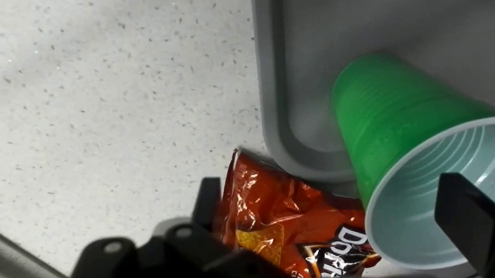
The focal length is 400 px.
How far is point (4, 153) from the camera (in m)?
0.277
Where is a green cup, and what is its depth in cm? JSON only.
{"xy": [419, 132], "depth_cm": 17.1}
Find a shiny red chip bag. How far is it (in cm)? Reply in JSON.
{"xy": [283, 220], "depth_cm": 28.8}
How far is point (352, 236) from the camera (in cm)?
29.4
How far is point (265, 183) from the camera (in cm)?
29.0
